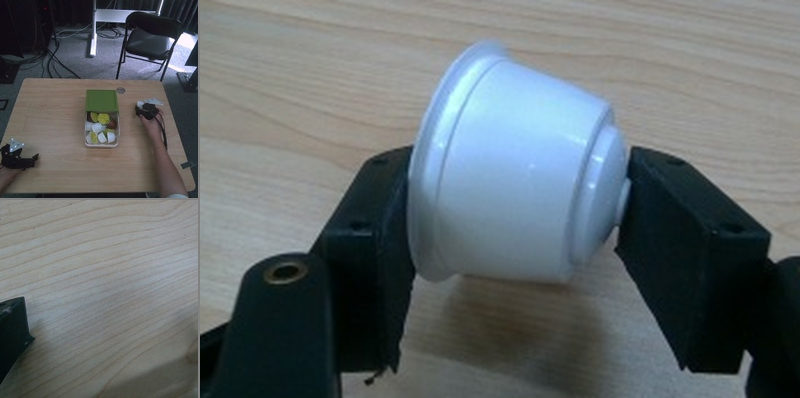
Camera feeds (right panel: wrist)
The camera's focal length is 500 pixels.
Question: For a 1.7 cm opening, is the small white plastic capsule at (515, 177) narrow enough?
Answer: No

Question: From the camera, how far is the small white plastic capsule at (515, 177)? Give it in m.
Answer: Approx. 0.080 m

